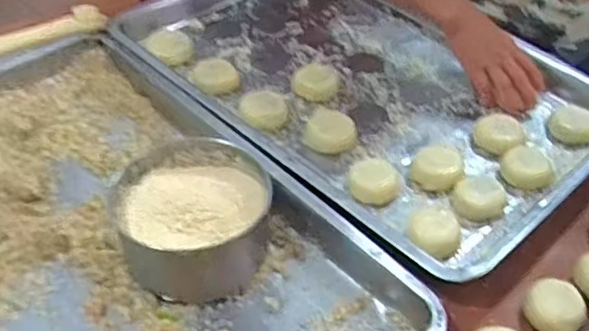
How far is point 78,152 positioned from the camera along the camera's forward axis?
28.70 inches

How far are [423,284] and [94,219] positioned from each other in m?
0.331

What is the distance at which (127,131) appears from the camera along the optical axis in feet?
2.475

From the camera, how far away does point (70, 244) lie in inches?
24.54

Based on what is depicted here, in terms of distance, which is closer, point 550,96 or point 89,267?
point 89,267

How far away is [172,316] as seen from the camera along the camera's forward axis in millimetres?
574

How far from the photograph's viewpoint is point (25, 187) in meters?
0.667

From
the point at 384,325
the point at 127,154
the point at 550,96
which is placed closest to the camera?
the point at 384,325

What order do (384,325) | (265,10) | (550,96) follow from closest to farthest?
1. (384,325)
2. (550,96)
3. (265,10)

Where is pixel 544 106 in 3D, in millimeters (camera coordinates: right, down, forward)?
(327, -77, 788)

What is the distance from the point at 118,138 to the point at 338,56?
31.5 cm

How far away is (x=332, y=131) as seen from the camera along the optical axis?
28.40 inches

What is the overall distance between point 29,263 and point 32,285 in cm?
2.6

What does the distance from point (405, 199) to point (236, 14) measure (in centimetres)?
42.5

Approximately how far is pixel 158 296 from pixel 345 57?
437 millimetres

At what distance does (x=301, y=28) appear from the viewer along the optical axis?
0.920m

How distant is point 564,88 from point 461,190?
0.870 feet

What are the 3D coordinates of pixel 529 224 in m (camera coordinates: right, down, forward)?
(0.230, 0.058, 0.593)

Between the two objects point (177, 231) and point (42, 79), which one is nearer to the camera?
point (177, 231)

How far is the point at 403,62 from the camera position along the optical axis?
86.6cm

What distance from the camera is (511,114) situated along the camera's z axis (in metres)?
0.783

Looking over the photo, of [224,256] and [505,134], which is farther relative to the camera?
[505,134]

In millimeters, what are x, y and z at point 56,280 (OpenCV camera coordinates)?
(-219, 107, 605)
